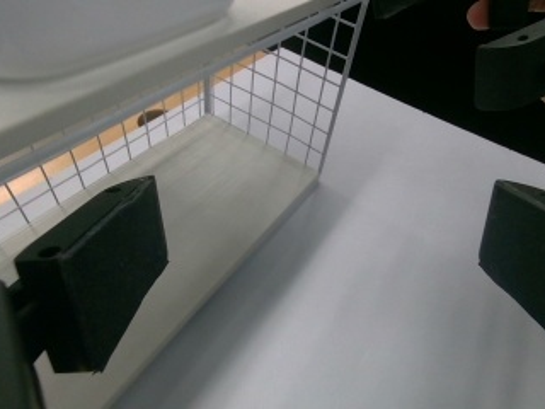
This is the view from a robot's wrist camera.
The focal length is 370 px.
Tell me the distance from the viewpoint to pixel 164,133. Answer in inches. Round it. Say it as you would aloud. sixteen inches
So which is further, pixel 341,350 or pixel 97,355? pixel 341,350
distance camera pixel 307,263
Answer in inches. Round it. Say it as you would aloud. thirteen inches
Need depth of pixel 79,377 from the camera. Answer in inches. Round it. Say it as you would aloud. nine inches
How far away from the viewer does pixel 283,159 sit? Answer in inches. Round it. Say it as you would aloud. sixteen inches
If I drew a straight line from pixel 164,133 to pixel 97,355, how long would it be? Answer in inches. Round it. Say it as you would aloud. fifteen inches
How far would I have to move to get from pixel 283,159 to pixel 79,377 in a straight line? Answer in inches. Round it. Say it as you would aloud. ten inches
